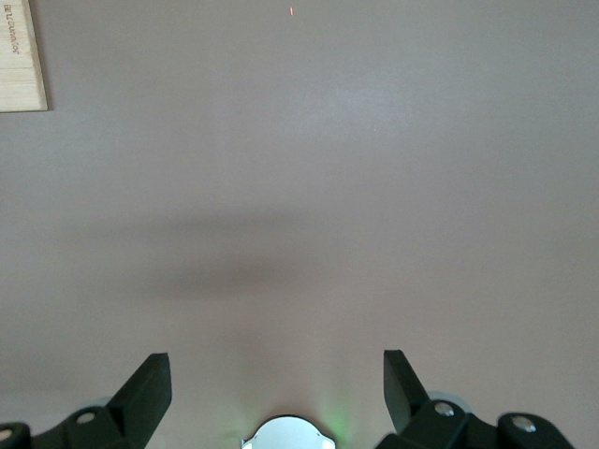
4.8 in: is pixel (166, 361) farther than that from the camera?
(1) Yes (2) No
(1) Yes
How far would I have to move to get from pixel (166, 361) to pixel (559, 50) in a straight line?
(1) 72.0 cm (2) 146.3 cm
(1) 72.0 cm
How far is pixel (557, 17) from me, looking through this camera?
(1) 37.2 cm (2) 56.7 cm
(2) 56.7 cm
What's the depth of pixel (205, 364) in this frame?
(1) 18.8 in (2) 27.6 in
(2) 27.6 in
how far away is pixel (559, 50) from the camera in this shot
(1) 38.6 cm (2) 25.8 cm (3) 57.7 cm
(3) 57.7 cm
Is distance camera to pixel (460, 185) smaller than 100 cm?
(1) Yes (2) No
(1) Yes
